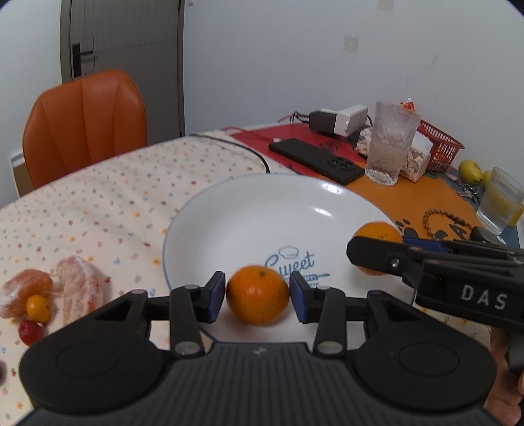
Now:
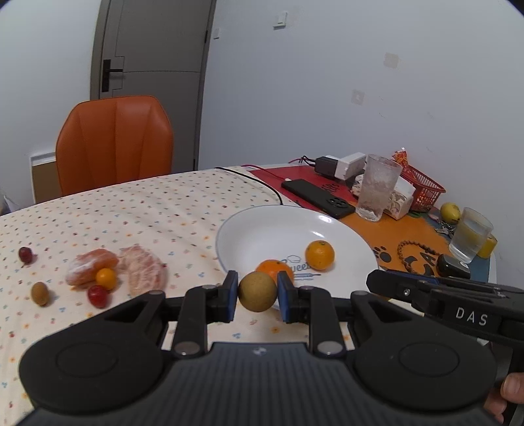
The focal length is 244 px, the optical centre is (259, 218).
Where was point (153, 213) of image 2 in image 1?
[105, 204]
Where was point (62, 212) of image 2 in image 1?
[12, 219]
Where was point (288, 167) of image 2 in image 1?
[277, 126]
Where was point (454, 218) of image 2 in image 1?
[476, 179]
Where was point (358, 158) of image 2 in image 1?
[359, 110]
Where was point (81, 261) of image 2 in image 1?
[6, 289]
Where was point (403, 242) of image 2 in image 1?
[428, 211]
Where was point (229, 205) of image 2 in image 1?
[199, 180]
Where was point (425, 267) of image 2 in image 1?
hidden
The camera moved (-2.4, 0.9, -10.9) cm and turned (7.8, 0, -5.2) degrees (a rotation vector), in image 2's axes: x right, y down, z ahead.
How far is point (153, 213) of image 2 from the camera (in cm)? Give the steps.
Same point in image 1: (105, 204)
Lens distortion: too large to triangulate
Depth by eye ≈ 38.2 cm
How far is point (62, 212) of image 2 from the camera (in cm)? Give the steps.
Same point in image 1: (12, 219)
Lens distortion: too large to triangulate
Depth by eye ≈ 34.0 cm
